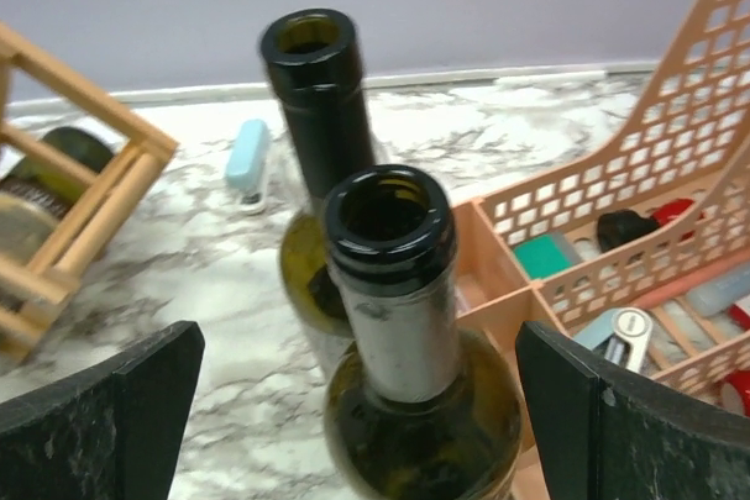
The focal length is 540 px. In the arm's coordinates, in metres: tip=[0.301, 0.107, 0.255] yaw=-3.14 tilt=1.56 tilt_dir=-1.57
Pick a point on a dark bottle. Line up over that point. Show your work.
Dark bottle: at (421, 425)
Where the gripper would land: (361, 333)
Error right in the picture ≈ 0.014 m
Error up in the picture ≈ -0.014 m
Picture right, in the arm's axes = (cos(yaw), sin(yaw)) = (cos(-3.14), sin(-3.14)) = (-1.000, -0.002)
Picture up, in the arm's axes = (-sin(yaw), cos(yaw)) = (0.002, -1.000)
Move = error right × picture right + error up × picture up = 0.014 × (-1.000, -0.002) + (-0.014) × (0.002, -1.000) = (-0.014, 0.014) m
New position = tip + move = (0.301, 0.107) + (-0.014, 0.014) = (0.287, 0.121) m
Length of the move = √((-0.014)² + 0.014²) = 0.01980 m
Lined up before the move (within 0.02 m)? 0.01980 < 0.02, so yes
